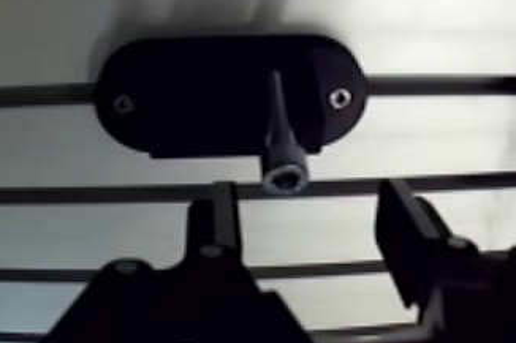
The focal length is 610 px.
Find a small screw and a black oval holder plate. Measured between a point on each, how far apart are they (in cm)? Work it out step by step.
Small screw: at (341, 97), depth ≈ 22.8 cm
Black oval holder plate: at (182, 87), depth ≈ 22.0 cm
Offset in the image plane ≈ 6.0 cm
Depth offset = 22.8 - 22.0 = 0.8 cm
Total distance = √(offset in the image plane² + depth offset²) = √(6.0² + 0.8²) = 6.1 cm
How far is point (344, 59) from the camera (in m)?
0.222
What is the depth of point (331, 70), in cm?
22.2
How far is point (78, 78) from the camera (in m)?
0.233
